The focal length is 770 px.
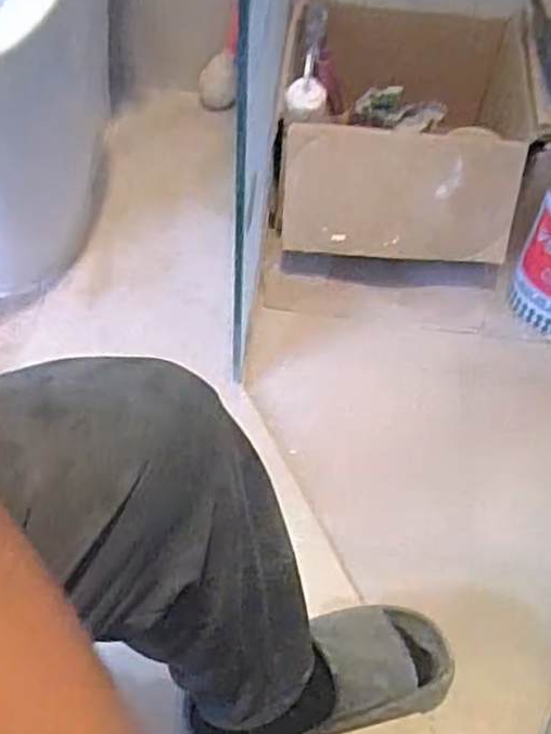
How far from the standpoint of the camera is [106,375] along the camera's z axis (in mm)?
402

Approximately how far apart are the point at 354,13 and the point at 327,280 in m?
0.459

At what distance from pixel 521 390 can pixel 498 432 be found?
0.083 metres

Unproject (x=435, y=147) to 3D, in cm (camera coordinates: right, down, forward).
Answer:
(22.4, -30.3, 113.3)

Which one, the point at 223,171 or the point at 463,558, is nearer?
the point at 463,558

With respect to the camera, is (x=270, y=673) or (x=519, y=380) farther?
(x=519, y=380)

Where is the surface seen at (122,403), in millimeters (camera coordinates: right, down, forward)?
(-76, 19, 384)

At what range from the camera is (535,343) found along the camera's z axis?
1.179 m

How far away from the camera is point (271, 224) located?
4.130 ft

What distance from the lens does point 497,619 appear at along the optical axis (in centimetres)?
88.4

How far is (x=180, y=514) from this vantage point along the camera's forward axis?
16.25 inches

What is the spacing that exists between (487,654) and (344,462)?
0.319 m

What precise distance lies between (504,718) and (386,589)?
195 mm

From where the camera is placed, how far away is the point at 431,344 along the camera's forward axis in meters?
1.169

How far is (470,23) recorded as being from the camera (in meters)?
1.372

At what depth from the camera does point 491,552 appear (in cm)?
94.4

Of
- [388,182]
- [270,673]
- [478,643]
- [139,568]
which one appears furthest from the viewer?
[388,182]

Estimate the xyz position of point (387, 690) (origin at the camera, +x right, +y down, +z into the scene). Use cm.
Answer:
(11.0, 31.6, 73.0)

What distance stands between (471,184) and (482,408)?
12.70 inches

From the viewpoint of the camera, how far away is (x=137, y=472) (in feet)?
1.212

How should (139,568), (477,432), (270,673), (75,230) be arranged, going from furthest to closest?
1. (75,230)
2. (477,432)
3. (270,673)
4. (139,568)

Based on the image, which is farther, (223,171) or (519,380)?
(223,171)

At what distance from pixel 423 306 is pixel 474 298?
7.6 cm
